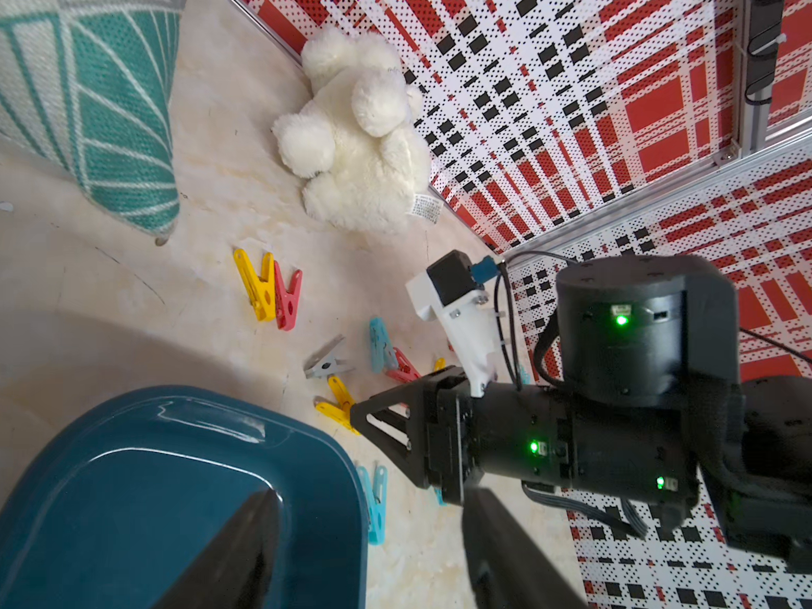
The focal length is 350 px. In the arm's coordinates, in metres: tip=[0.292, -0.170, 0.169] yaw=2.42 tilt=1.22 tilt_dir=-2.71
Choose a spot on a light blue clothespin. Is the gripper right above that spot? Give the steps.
Light blue clothespin: pixel (382, 350)
Spot straight below the gripper: (153, 525)
Gap right in the picture ≈ 0.176 m
Gap up in the picture ≈ 0.152 m
Picture right, in the arm's axes = (cos(yaw), sin(yaw)) = (cos(2.42), sin(2.42)) = (-0.751, 0.661)
Picture up, in the arm's axes = (-sin(yaw), cos(yaw)) = (-0.661, -0.751)
Move = gap right × picture right + gap up × picture up = 0.176 × (-0.751, 0.661) + 0.152 × (-0.661, -0.751) = (-0.233, 0.002) m
New position = tip + move = (0.292, -0.170) + (-0.233, 0.002) = (0.059, -0.168) m
Distance to move = √((-0.233)² + 0.002²) = 0.233 m
Lined up (within 0.02 m)? 0.233 ≥ 0.02, so no
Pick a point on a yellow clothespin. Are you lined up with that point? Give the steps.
Yellow clothespin: pixel (261, 288)
Spot straight below the gripper: (153, 525)
Gap right in the picture ≈ 0.029 m
Gap up in the picture ≈ 0.150 m
Picture right, in the arm's axes = (cos(yaw), sin(yaw)) = (cos(2.42), sin(2.42)) = (-0.751, 0.661)
Picture up, in the arm's axes = (-sin(yaw), cos(yaw)) = (-0.661, -0.751)
Move = gap right × picture right + gap up × picture up = 0.029 × (-0.751, 0.661) + 0.150 × (-0.661, -0.751) = (-0.121, -0.093) m
New position = tip + move = (0.292, -0.170) + (-0.121, -0.093) = (0.171, -0.263) m
Distance to move = √((-0.121)² + (-0.093)²) = 0.153 m
Lined up (within 0.02 m)? 0.153 ≥ 0.02, so no
